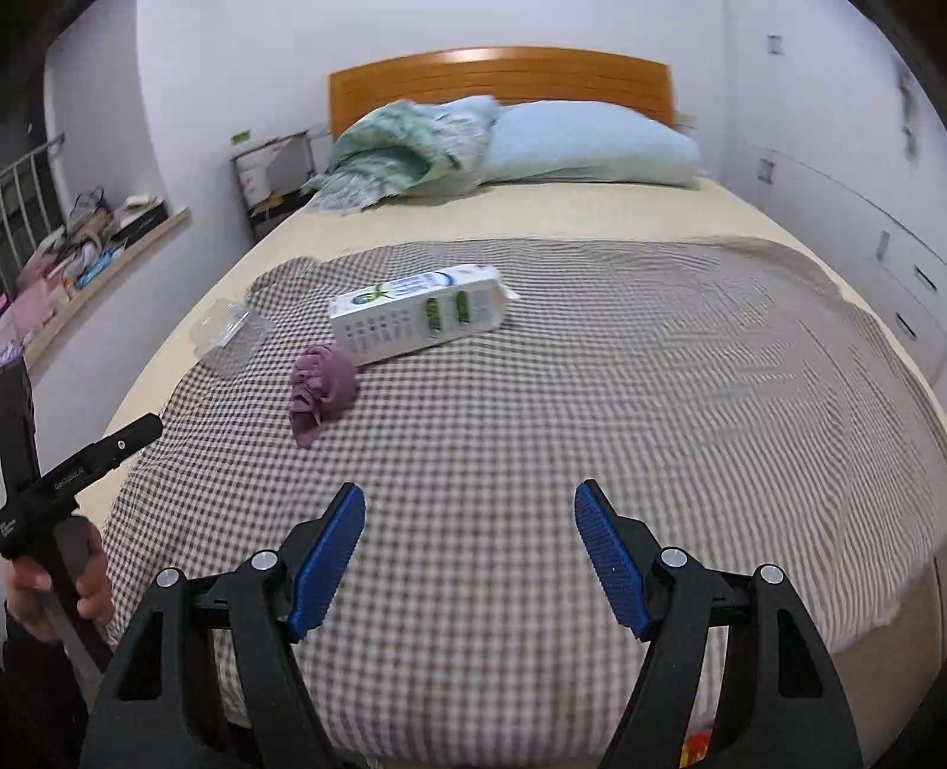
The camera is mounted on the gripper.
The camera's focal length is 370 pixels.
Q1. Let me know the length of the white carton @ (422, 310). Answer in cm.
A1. 21.1

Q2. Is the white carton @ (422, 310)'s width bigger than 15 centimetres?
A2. no

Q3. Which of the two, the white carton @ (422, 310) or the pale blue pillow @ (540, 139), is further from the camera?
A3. pale blue pillow

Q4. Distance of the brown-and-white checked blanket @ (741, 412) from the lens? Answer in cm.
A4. 34.2

